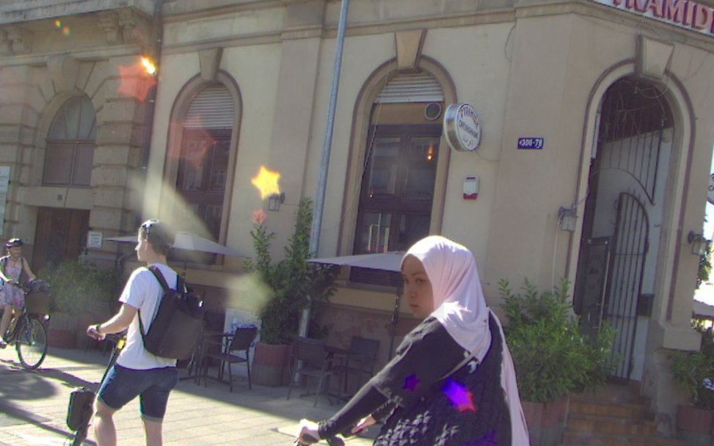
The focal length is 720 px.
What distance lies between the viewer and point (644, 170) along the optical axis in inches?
445

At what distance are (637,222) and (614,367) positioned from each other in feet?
7.08

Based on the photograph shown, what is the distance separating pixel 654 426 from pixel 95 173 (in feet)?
36.4

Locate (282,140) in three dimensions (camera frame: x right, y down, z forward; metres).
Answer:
(-1.25, -1.32, 12.34)

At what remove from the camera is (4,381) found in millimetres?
8693

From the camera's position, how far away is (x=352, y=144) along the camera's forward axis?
1173cm

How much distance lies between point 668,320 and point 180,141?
898 cm

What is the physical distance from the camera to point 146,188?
1398 centimetres

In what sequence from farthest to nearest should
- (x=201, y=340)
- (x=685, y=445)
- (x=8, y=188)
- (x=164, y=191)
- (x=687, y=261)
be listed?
(x=8, y=188) > (x=164, y=191) > (x=687, y=261) > (x=685, y=445) > (x=201, y=340)

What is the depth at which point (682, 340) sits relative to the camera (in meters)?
10.3

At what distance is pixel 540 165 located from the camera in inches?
396

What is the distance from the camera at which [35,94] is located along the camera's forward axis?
52.6ft

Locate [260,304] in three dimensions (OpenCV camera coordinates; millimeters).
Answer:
(-1478, 1206, 10956)

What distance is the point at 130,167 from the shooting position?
555 inches

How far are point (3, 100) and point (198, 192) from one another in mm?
5326

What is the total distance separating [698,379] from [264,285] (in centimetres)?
658

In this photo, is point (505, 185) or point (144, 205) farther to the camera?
point (144, 205)

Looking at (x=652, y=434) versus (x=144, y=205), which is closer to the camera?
(x=652, y=434)

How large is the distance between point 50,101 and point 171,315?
12.9 m

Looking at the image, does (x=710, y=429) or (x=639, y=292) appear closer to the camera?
(x=710, y=429)

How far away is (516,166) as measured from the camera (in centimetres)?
1023

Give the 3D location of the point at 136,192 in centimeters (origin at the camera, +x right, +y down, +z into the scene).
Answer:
(-431, -56, 1414)

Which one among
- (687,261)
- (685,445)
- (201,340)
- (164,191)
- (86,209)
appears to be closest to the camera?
(201,340)
